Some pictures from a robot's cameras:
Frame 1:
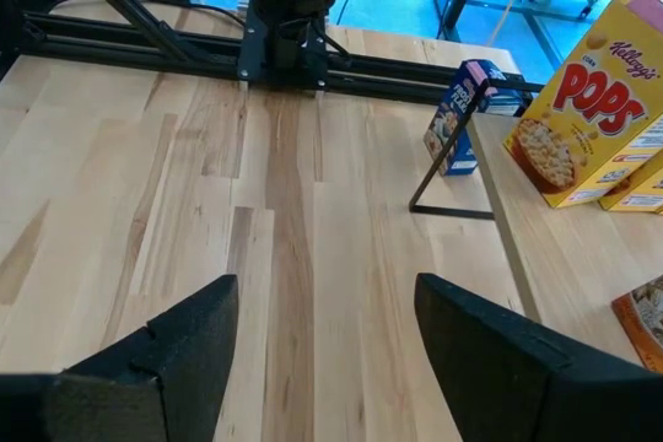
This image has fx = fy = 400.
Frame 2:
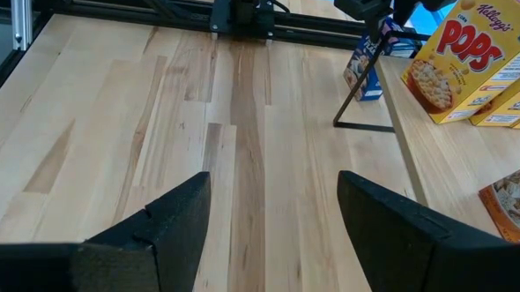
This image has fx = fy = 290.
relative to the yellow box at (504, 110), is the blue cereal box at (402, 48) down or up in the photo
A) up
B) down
A) up
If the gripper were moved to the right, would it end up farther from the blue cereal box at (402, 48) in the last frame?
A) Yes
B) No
B) No
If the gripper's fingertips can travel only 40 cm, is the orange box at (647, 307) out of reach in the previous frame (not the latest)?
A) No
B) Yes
A) No
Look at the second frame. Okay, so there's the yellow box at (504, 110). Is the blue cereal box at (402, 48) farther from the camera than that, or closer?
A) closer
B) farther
B) farther
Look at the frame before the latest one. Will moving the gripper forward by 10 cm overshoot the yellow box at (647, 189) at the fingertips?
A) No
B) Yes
A) No
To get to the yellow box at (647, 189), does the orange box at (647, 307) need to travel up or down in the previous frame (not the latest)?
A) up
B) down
A) up
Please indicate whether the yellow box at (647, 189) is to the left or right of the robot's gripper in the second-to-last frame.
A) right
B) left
A) right
